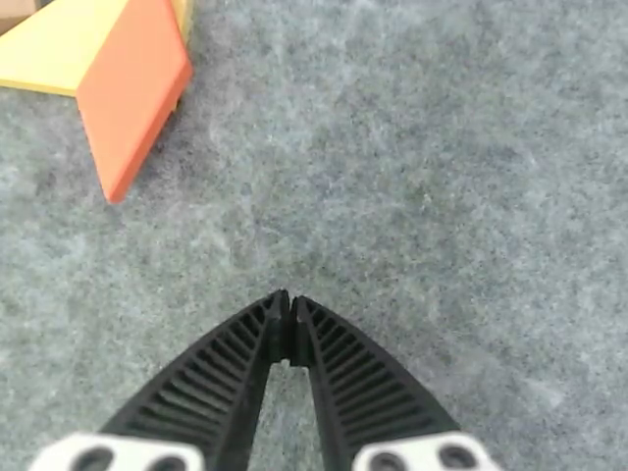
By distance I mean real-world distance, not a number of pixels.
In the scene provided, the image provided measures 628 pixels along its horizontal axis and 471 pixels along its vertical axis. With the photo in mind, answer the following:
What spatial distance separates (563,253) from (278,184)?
0.10 metres

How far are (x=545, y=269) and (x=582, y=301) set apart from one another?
15 millimetres

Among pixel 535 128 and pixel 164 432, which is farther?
pixel 535 128

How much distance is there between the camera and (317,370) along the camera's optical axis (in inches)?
3.95

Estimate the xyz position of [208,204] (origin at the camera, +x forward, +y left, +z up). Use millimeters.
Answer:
(142, 37, 10)

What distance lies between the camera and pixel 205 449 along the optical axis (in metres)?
0.08

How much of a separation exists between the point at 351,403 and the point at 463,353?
2.49 inches

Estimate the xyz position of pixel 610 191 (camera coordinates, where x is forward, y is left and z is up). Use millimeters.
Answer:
(147, -95, 15)

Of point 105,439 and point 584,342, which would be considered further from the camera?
point 584,342

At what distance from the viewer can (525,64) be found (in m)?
0.15

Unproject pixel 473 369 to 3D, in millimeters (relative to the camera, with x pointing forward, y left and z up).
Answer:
(137, -46, -41)

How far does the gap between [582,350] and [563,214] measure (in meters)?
0.04

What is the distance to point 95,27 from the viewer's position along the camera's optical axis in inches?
5.54

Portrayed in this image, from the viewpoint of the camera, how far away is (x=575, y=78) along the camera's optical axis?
152 mm

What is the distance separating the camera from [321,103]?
0.15 meters

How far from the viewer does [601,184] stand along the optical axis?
14.7cm

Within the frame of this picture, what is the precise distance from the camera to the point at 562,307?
14.1 centimetres

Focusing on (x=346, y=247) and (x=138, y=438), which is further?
(x=346, y=247)

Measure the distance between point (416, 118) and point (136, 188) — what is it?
9.4cm

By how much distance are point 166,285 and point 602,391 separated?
0.459 ft

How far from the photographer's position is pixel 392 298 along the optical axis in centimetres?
14.0
